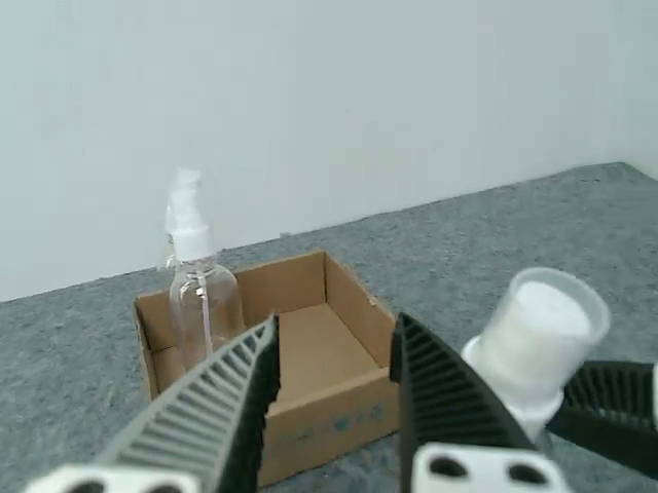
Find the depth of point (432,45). 53.5 cm
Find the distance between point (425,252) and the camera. 51.0 cm
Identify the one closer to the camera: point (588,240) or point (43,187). point (43,187)
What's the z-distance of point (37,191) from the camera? 42.2 cm
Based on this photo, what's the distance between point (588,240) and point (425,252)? 18.3 cm
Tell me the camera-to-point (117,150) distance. 43.5 cm
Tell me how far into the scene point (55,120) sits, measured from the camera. 40.3 cm
